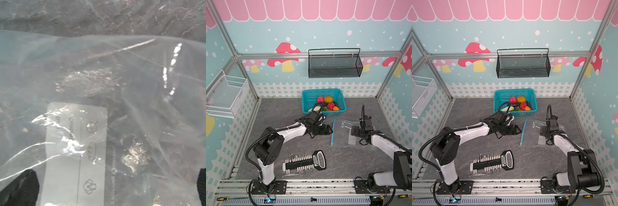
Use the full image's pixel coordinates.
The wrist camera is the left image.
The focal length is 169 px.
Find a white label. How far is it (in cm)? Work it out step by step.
Pixel: (76, 150)
Edge pixels: (45, 172), (105, 174)
Size in the image = √((105 − 45)² + (174 − 172)²) = 60 px
Real size ≈ 5.3 cm
Depth = focal length × real size ÷ size in the image = 169 × 5.3 ÷ 60 = 14.9 cm
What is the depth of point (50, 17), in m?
0.174
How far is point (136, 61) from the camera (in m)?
0.166
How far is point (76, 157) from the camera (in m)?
0.151
